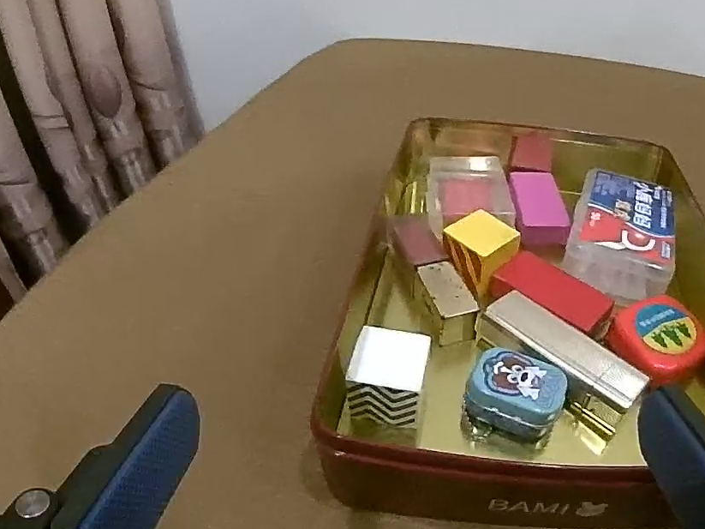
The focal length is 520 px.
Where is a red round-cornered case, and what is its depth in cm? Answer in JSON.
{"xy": [661, 338], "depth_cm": 22.2}
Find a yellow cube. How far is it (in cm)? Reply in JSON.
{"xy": [481, 235], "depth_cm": 27.4}
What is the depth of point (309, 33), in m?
0.72
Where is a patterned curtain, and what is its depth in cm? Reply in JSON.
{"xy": [30, 15], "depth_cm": 53.2}
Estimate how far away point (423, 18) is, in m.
0.66
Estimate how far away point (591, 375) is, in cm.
21.1
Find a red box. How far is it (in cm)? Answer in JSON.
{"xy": [552, 289], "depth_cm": 26.1}
